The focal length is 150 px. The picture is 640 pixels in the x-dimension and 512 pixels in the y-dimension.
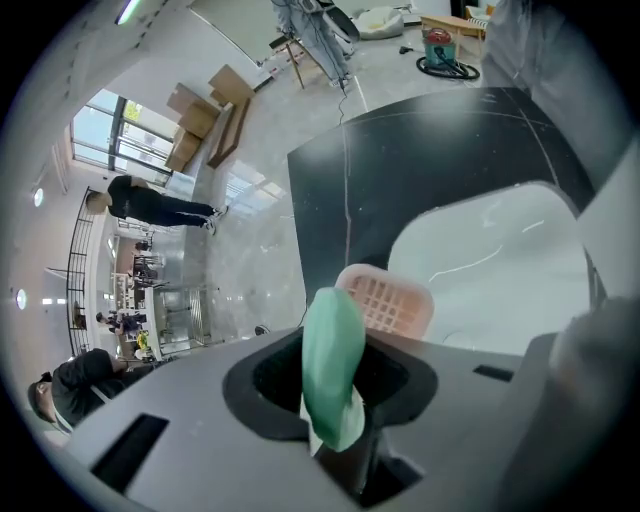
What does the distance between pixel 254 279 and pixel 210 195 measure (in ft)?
6.238

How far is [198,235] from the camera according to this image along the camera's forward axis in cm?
187.6

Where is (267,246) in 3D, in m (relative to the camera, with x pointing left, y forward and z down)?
(0.494, 1.291, -0.073)

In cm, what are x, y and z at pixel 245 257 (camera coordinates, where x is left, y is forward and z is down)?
(78.5, 142.9, 2.8)

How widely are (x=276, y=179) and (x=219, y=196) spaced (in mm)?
1222

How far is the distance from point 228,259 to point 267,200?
2.712ft

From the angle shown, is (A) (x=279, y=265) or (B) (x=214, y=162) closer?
(A) (x=279, y=265)

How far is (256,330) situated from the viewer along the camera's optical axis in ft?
4.037

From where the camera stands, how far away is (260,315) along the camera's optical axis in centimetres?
125.0

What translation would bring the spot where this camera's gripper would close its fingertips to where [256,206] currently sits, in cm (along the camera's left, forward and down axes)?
(69.2, 133.0, -54.9)

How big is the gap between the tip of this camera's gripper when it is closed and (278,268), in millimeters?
1152

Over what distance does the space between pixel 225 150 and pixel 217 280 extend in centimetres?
206.6

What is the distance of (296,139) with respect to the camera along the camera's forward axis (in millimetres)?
1330

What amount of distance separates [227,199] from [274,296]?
151.5cm

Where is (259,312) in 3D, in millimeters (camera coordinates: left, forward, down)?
(575, 1258, 523)

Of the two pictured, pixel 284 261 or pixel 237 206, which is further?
pixel 237 206

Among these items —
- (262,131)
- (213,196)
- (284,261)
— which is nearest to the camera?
(284,261)

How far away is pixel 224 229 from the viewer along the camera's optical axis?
1702 mm

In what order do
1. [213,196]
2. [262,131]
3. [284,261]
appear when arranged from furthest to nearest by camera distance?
1. [213,196]
2. [262,131]
3. [284,261]

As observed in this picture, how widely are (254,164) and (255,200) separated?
1.835 ft

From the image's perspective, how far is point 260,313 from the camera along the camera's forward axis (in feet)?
4.099

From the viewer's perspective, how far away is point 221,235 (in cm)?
172.3

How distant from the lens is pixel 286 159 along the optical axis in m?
1.343

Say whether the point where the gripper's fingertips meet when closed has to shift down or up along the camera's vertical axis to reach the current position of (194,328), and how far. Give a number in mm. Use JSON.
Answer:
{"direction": "down", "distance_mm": 920}

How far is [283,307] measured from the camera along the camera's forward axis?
1.131 meters

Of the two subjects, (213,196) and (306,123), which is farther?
(213,196)
